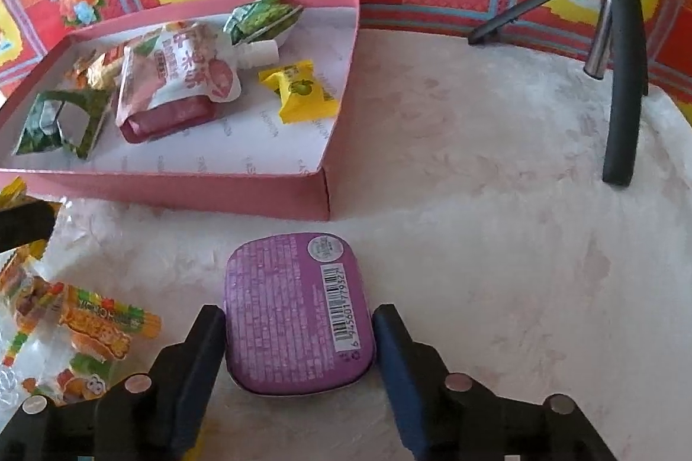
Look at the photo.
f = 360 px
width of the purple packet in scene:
0.04 m
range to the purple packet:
0.11 m
